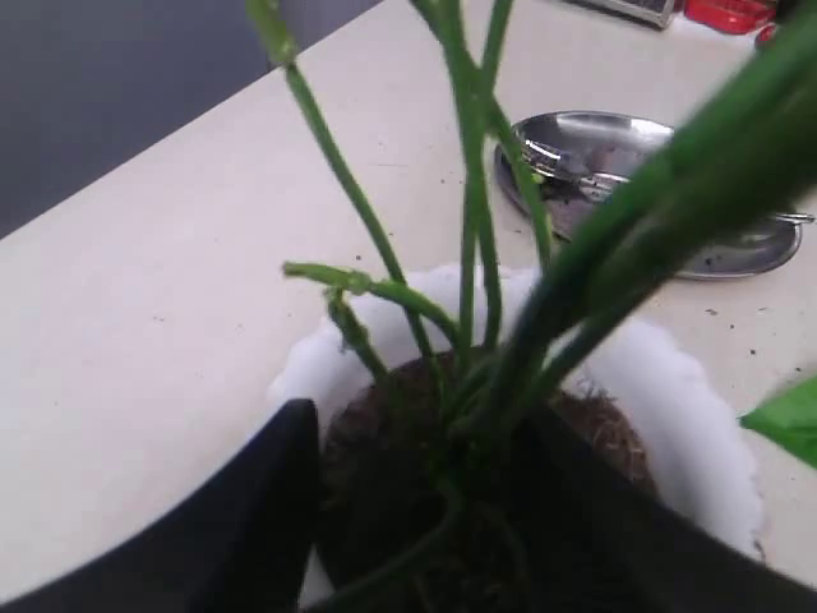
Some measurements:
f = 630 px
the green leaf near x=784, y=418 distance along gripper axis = 15.0 centimetres
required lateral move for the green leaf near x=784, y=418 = right
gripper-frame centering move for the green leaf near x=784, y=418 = 17.2 centimetres right and 9.1 centimetres down
